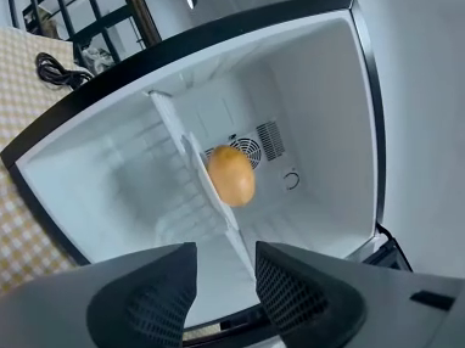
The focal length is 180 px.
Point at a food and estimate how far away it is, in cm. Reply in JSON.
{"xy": [230, 172], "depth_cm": 24.8}
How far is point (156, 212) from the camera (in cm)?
41.7
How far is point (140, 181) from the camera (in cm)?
39.3
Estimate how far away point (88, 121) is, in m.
0.161
